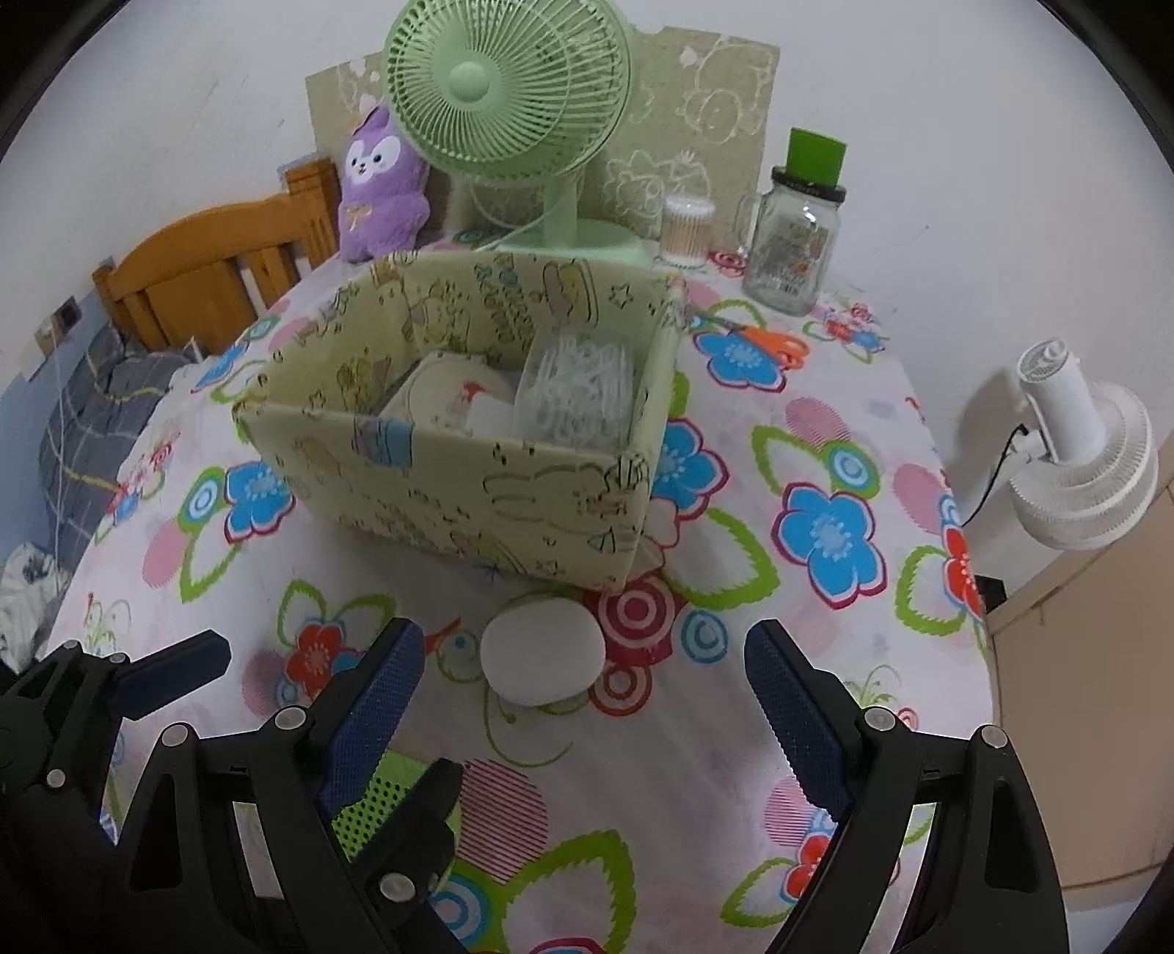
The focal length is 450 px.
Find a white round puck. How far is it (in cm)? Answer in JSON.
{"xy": [544, 654], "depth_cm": 19.0}
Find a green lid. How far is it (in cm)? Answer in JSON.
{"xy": [816, 159], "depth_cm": 26.8}
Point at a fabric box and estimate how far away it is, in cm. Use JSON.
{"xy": [441, 500], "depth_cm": 17.9}
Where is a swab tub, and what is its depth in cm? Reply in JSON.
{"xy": [687, 228], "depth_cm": 40.7}
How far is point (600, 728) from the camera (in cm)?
18.6
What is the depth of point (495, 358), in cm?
30.0
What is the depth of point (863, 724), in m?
0.07
